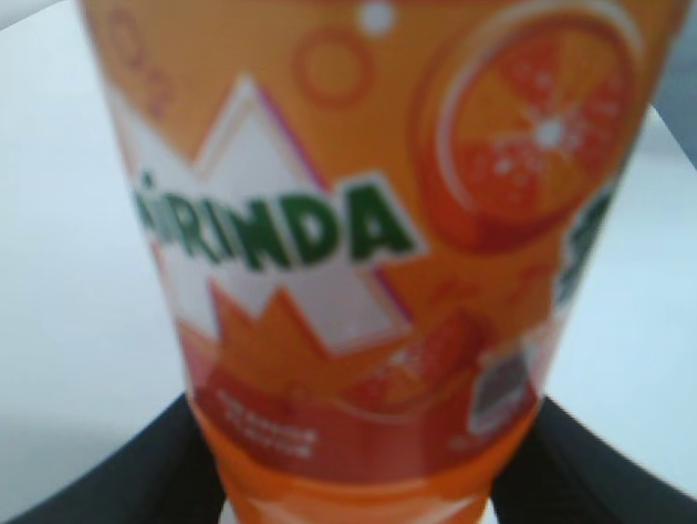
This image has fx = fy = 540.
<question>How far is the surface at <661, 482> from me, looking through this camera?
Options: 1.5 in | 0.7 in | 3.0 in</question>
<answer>3.0 in</answer>
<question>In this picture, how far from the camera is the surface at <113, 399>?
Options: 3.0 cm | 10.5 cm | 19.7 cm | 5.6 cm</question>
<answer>19.7 cm</answer>
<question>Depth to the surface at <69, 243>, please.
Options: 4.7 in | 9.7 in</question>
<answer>9.7 in</answer>
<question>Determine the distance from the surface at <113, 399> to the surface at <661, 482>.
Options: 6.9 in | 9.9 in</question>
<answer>6.9 in</answer>
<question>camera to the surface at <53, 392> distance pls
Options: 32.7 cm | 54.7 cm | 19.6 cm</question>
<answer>19.6 cm</answer>
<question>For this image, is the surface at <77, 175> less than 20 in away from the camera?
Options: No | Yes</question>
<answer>Yes</answer>
